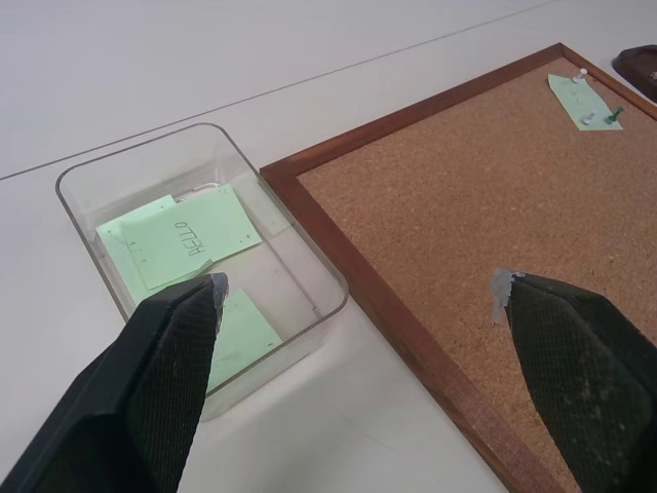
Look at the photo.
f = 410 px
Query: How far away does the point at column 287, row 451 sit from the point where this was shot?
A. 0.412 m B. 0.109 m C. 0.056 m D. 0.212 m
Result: D.
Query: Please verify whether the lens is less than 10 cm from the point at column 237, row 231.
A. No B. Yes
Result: A.
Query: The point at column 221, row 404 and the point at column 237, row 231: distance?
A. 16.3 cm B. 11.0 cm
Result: B.
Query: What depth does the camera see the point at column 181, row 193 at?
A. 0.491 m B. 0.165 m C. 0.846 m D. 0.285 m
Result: D.
